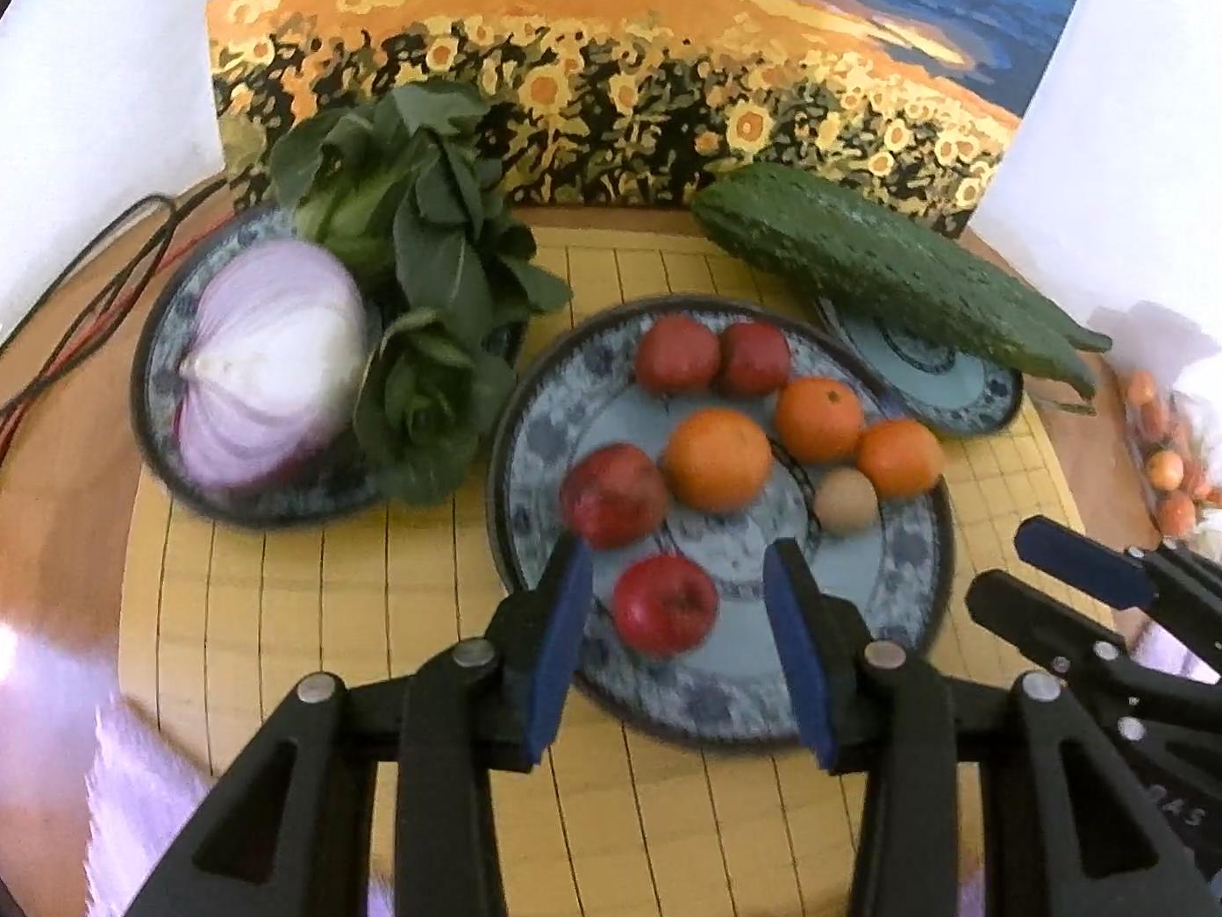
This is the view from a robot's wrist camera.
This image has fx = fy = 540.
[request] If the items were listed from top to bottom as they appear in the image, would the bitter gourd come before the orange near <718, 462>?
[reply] yes
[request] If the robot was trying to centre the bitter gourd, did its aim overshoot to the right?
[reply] no
